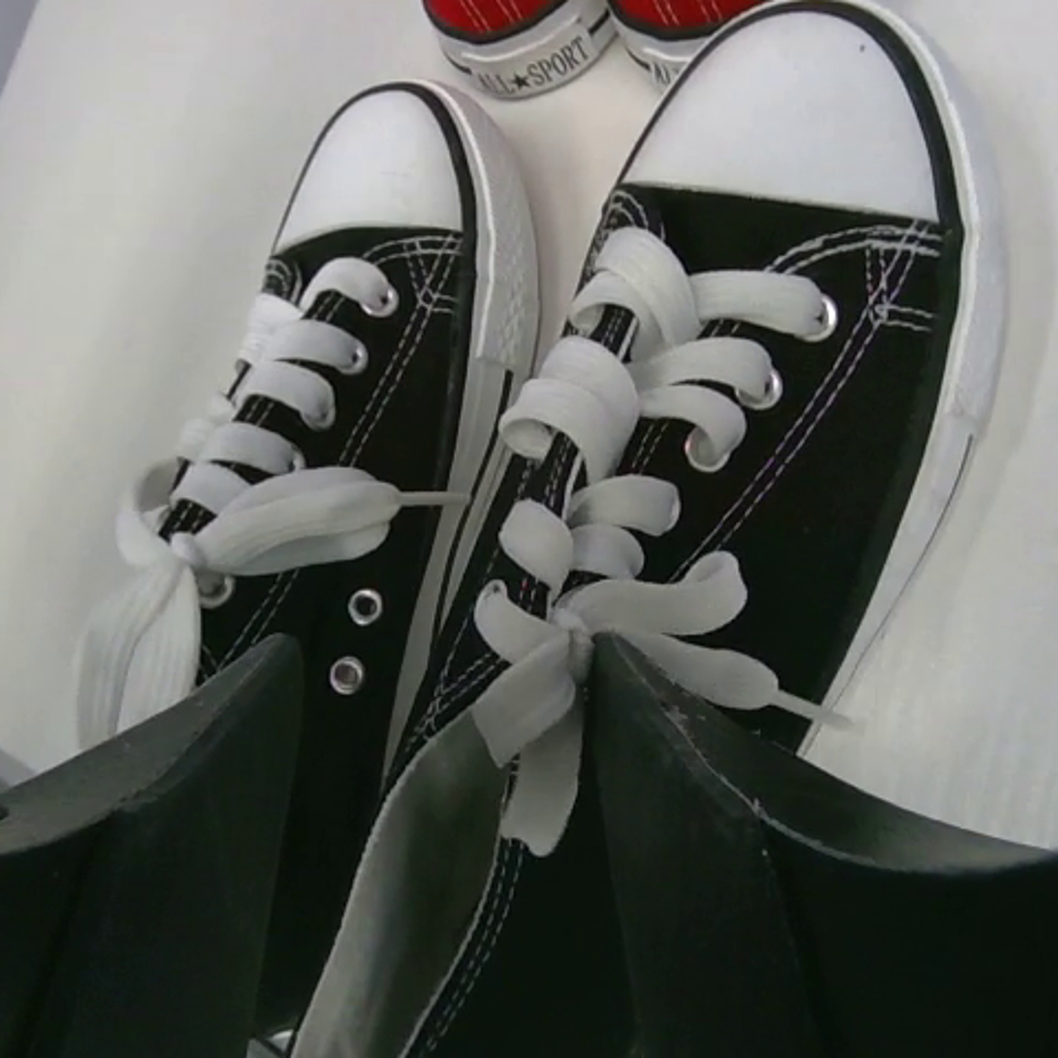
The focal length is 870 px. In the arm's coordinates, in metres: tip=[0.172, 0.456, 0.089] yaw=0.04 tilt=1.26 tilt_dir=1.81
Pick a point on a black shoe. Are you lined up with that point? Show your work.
Black shoe: pixel (807, 175)
Spot straight below the gripper: (450, 655)
Error right in the image ≈ 0.067 m
Error up in the image ≈ 0.096 m
Image right, in the arm's axes = (cos(yaw), sin(yaw)) = (cos(0.04), sin(0.04)) = (0.999, 0.040)
Image up, in the arm's axes = (-sin(yaw), cos(yaw)) = (-0.040, 0.999)
Move = error right · image right + error up · image up = 0.067 · (0.999, 0.040) + 0.096 · (-0.040, 0.999) = (0.063, 0.099) m
Goal = tip + move = (0.172, 0.456) + (0.063, 0.099) = (0.235, 0.555) m
Distance to move = √(0.063² + 0.099²) = 0.117 m
Lined up (within 0.02 m)? 0.117 ≥ 0.02, so no
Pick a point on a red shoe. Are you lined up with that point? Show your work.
Red shoe: pixel (519, 49)
Spot straight below the gripper: (450, 655)
Error right in the image ≈ -0.004 m
Error up in the image ≈ 0.181 m
Image right, in the arm's axes = (cos(yaw), sin(yaw)) = (cos(0.04), sin(0.04)) = (0.999, 0.040)
Image up, in the arm's axes = (-sin(yaw), cos(yaw)) = (-0.040, 0.999)
Move = error right · image right + error up · image up = -0.004 · (0.999, 0.040) + 0.181 · (-0.040, 0.999) = (-0.011, 0.181) m
Goal = tip + move = (0.172, 0.456) + (-0.011, 0.181) = (0.161, 0.637) m
Distance to move = √((-0.011)² + 0.181²) = 0.181 m
Lined up (within 0.02 m)? 0.181 ≥ 0.02, so no
